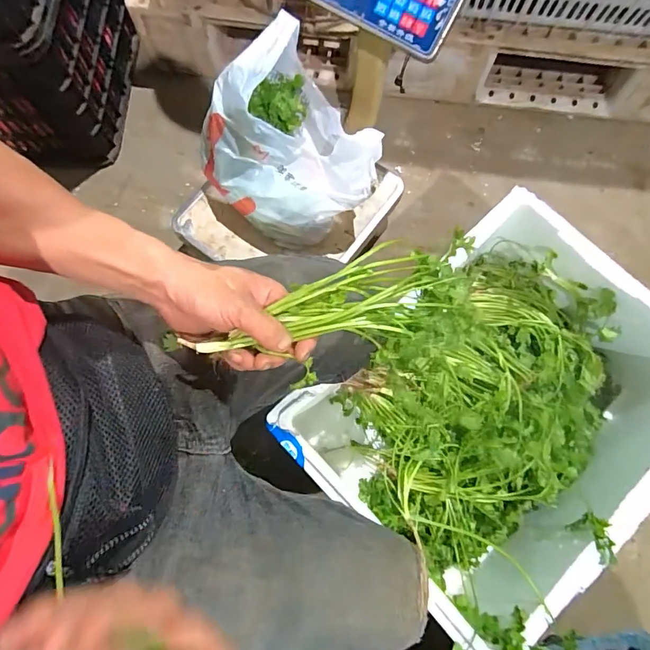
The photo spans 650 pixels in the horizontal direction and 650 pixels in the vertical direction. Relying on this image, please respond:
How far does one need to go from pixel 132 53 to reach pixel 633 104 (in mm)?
1089

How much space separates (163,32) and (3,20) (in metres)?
0.326

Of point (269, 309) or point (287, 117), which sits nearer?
point (269, 309)

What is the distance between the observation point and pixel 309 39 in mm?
941

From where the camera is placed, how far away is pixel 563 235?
2.066 ft

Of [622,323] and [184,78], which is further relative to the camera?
[184,78]

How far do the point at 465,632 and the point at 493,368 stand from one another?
358 mm

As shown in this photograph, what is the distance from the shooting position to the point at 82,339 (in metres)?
0.397

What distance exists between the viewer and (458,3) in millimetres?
583

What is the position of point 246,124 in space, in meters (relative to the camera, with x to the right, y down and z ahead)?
(-0.118, -0.302, 0.636)

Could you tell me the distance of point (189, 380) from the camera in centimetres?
42.6

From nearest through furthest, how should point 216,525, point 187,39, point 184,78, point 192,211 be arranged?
point 216,525
point 192,211
point 187,39
point 184,78

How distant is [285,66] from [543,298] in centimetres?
57.5

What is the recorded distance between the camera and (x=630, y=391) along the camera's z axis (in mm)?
711

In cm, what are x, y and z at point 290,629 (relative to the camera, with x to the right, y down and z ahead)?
(-3.0, 26.2, 36.4)

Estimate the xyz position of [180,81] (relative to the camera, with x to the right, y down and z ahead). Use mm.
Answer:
(-331, -557, 968)

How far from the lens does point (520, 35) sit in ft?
2.655

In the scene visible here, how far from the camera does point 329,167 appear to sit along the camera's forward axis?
64.9cm

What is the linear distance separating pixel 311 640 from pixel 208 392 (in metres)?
0.241

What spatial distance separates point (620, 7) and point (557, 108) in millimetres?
199

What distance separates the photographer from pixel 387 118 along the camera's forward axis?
2.985 ft

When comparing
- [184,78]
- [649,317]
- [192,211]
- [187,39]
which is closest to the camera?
[649,317]
